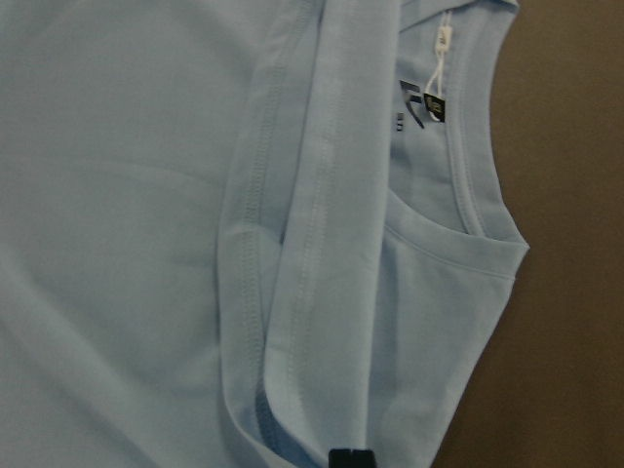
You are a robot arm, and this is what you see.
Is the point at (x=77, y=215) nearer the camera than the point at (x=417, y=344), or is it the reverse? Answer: point at (x=417, y=344)
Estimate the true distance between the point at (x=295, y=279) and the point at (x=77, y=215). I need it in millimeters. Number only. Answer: 130
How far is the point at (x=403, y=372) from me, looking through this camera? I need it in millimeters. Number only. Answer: 214
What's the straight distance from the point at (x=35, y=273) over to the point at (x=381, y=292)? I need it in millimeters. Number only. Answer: 185
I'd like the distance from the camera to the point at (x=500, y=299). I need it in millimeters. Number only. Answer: 223
